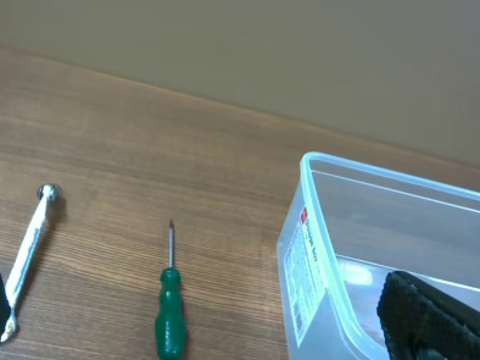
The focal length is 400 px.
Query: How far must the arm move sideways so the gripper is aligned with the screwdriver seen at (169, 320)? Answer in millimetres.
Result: left 18
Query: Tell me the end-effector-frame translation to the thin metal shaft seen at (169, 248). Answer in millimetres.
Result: left 24; down 150; forward 194
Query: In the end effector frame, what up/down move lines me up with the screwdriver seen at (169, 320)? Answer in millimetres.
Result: down 145
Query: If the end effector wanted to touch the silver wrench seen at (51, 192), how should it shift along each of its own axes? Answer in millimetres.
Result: left 125; down 108; forward 215
